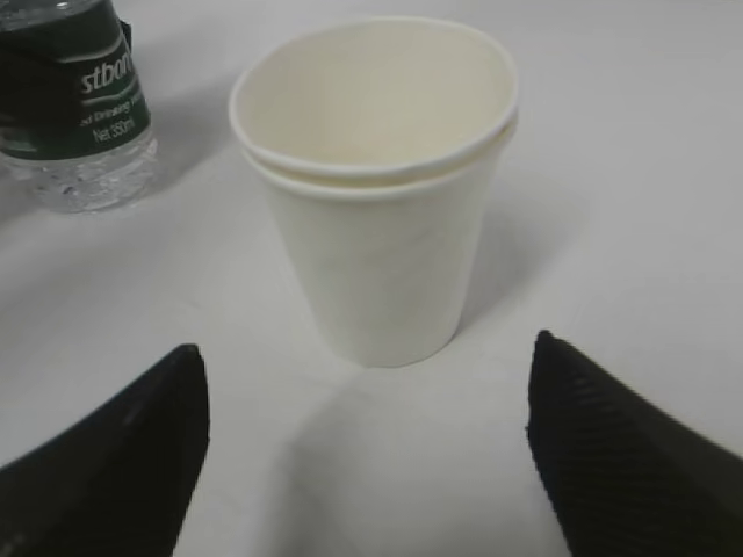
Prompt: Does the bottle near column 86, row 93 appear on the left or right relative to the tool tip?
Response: left

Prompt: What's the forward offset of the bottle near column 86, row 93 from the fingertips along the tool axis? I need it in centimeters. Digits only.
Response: 13.5

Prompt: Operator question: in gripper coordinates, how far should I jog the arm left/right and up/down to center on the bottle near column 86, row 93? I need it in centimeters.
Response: left by 10.8; up by 3.9

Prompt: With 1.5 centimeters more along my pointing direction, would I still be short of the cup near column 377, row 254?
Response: yep

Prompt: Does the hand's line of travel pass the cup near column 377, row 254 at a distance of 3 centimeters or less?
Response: yep

